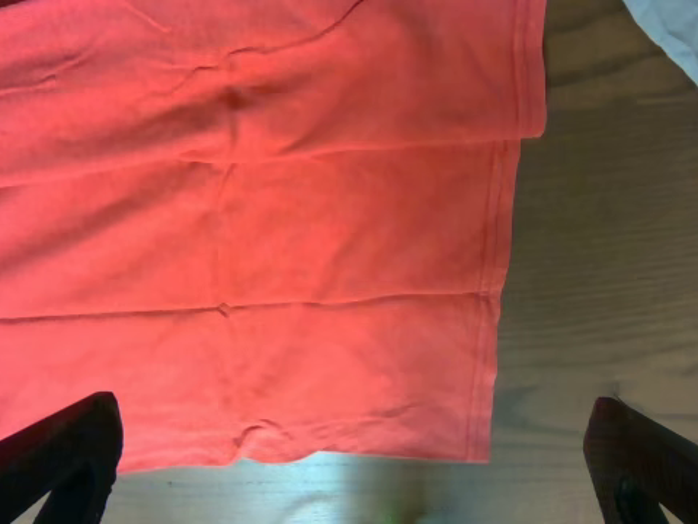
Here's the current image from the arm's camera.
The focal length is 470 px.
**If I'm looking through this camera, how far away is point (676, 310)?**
Depth: 11 in.

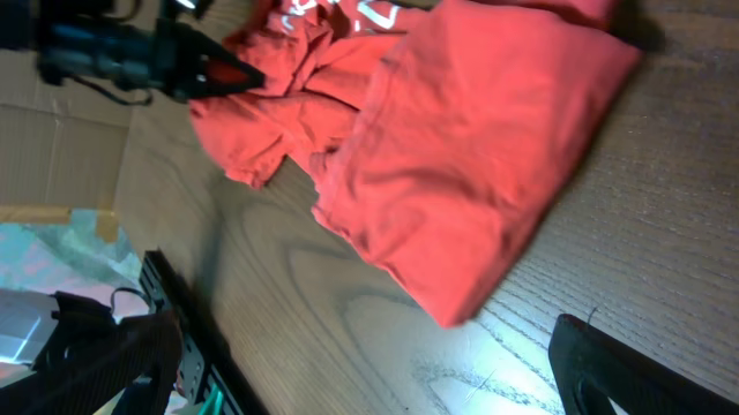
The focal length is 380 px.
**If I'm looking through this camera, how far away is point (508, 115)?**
Depth: 8 in.

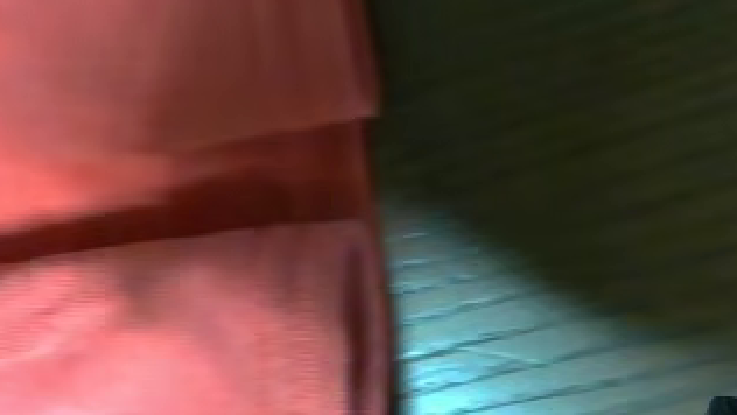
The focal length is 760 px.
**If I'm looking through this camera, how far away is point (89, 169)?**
Depth: 5 in.

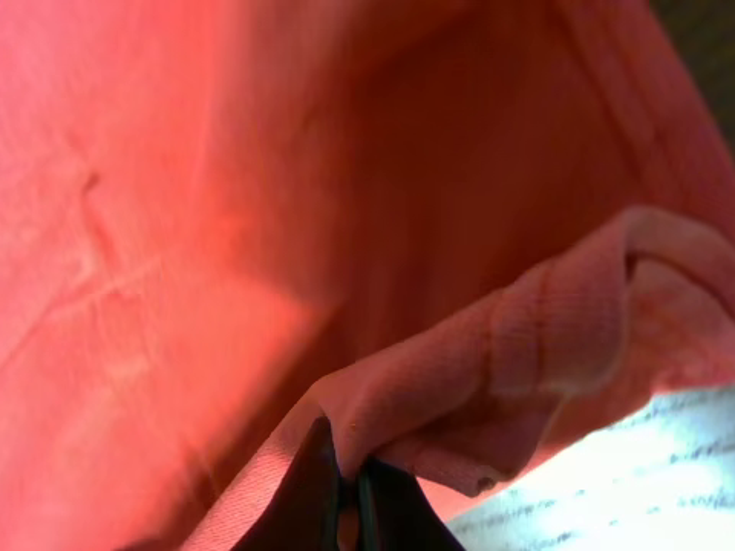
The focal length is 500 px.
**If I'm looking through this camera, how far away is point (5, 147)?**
Depth: 6 in.

